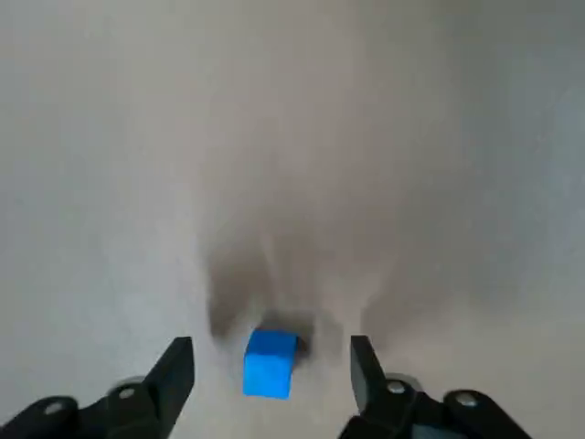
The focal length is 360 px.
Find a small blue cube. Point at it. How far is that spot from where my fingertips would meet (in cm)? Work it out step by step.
Where the fingertips would meet: pixel (274, 345), depth: about 15.6 cm
Small blue cube: pixel (270, 364), depth: about 13.6 cm
Ahead = object depth - fingertip depth = 13.6 - 15.6 = -2.0 cm
Right of the fingertips: about -0.1 cm
Down from the fingertips: about 0.0 cm
Distance = sqrt(ahead^2 + right^2 + down^2) = sqrt((-2.0)^2 + (-0.1)^2 + 0.0^2) = 2.0 cm
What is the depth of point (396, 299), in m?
0.15
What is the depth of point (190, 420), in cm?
17.1
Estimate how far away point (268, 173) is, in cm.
14.9
